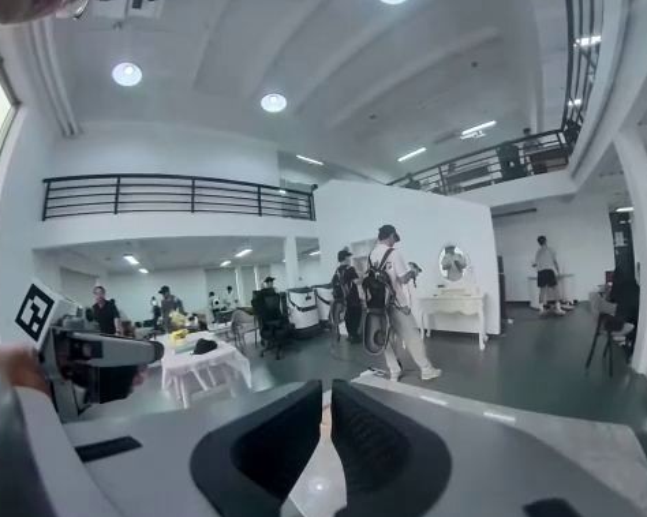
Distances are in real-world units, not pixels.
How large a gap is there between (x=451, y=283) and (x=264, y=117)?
579.5cm

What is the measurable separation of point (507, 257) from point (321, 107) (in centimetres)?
621.8

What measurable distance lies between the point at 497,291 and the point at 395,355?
2001 millimetres

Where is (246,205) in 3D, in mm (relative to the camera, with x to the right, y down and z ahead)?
(-1736, -1215, 4466)

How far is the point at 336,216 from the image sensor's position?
4.705 meters

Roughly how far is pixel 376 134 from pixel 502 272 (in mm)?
5617

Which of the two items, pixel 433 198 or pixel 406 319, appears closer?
pixel 406 319

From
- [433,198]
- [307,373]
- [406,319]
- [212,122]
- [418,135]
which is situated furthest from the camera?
[418,135]

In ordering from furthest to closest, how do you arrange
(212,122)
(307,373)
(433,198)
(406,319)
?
(212,122) > (433,198) > (307,373) > (406,319)

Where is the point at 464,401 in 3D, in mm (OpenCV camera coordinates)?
(574, 572, 614)

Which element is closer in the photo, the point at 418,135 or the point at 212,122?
the point at 212,122

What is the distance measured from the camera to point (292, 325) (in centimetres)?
375.5

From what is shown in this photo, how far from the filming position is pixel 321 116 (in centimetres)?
544.5

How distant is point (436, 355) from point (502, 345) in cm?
106.5

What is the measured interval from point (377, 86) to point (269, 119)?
9.600 ft

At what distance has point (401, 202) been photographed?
3.649 meters

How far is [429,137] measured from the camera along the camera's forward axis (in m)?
6.274

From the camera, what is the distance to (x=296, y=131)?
5.445 m

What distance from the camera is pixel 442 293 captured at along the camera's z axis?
9.893 ft

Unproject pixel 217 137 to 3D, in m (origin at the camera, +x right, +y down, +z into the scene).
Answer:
(-2.467, -2.873, 4.214)

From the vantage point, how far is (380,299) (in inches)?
78.58

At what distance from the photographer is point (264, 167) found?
489.6 cm

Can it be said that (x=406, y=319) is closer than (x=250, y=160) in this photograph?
Yes
